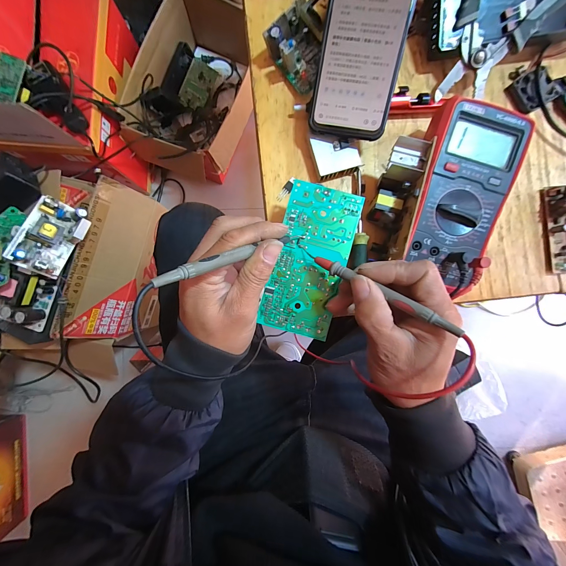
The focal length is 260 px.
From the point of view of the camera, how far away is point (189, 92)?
0.796 m

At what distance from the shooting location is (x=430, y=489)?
0.233m

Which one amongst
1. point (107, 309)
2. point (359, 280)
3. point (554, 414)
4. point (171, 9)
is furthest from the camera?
point (554, 414)

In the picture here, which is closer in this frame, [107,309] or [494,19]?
[494,19]

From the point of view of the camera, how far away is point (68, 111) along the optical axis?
1.746 feet

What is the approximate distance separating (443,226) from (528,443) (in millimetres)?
1035

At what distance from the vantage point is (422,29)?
312 mm

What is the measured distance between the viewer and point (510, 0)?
297 millimetres

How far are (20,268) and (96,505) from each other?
15.02 inches

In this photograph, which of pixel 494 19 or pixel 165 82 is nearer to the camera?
pixel 494 19

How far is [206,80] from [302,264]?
0.806m

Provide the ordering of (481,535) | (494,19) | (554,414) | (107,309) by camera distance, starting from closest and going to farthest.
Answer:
1. (481,535)
2. (494,19)
3. (107,309)
4. (554,414)

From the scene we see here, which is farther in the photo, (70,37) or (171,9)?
(171,9)

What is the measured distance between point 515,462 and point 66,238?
1296mm

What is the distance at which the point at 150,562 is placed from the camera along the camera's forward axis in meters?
0.213

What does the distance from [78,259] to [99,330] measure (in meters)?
0.152

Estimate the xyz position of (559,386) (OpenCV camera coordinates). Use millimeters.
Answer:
(919, 345, 890)

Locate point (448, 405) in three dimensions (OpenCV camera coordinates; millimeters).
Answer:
(141, 105, 226)

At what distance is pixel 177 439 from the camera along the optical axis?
231mm

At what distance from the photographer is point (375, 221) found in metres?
0.302

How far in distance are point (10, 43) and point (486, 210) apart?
1069 millimetres

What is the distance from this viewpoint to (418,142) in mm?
258

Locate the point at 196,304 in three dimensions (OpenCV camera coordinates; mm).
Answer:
(-68, 17, 208)
